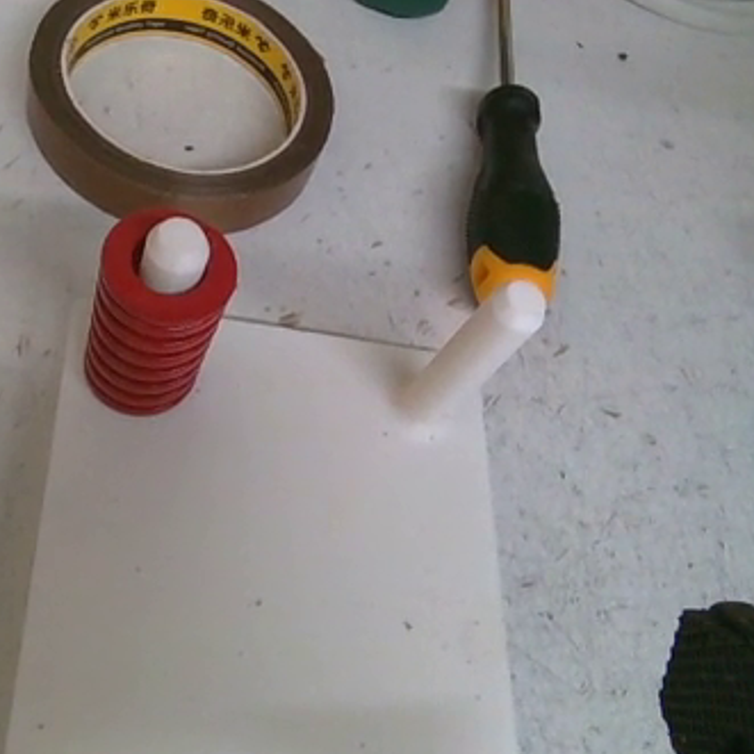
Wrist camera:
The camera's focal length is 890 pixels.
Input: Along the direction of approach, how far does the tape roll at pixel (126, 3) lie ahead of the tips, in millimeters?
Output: About 249mm
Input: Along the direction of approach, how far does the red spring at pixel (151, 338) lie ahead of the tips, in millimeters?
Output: About 105mm
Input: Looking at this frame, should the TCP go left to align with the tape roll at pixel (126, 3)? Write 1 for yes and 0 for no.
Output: 1
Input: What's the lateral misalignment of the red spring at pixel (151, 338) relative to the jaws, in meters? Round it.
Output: Left 0.03m
